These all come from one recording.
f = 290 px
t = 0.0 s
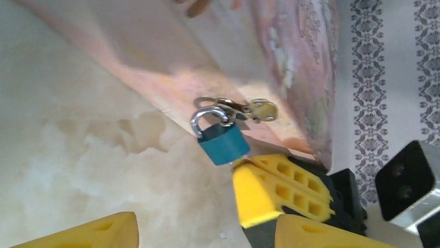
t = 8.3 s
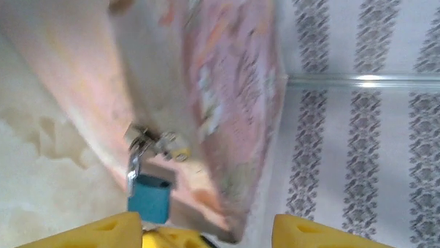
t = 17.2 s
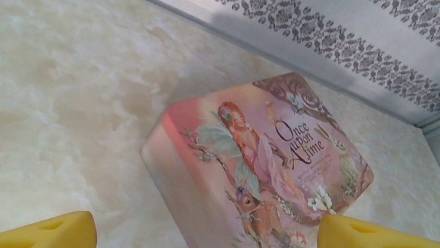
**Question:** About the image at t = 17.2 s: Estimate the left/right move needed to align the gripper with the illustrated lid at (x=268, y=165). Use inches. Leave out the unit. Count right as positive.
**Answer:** 2.4

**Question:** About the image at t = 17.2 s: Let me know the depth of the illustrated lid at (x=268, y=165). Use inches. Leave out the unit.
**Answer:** 11.4

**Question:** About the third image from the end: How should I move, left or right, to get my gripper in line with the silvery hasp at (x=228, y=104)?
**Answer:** right

